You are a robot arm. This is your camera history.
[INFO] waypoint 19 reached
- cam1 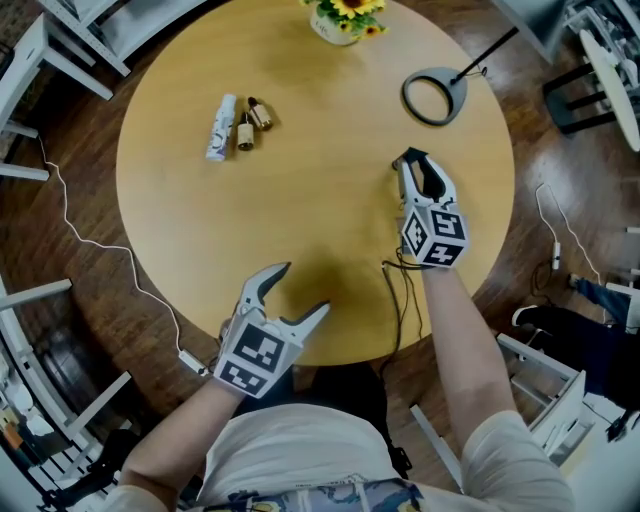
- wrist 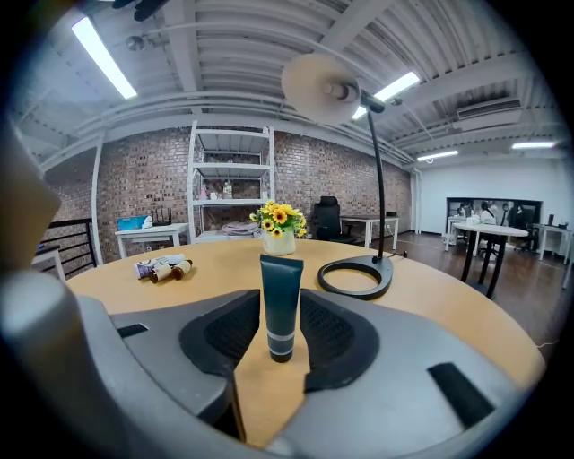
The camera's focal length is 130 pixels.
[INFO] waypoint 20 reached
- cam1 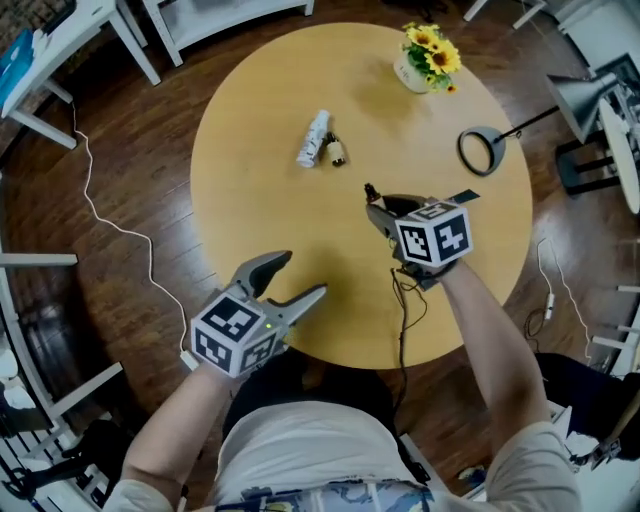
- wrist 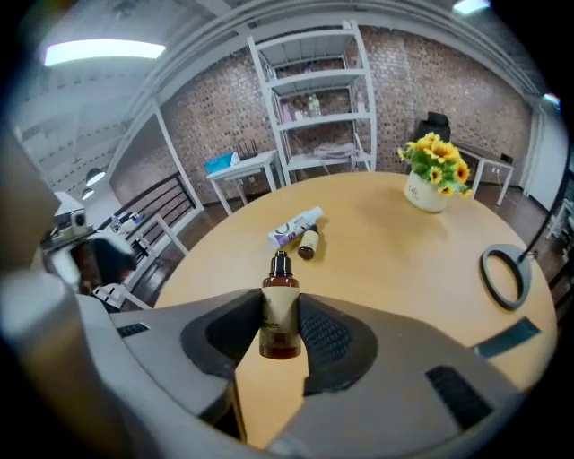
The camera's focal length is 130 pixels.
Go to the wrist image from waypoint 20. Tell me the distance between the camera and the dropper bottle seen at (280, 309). About 0.09 m
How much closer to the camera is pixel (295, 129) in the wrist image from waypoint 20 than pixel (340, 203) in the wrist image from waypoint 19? 1.13 m
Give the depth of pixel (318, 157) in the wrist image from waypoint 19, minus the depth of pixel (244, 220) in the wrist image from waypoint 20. 2.15 m
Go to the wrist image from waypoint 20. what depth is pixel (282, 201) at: About 0.47 m
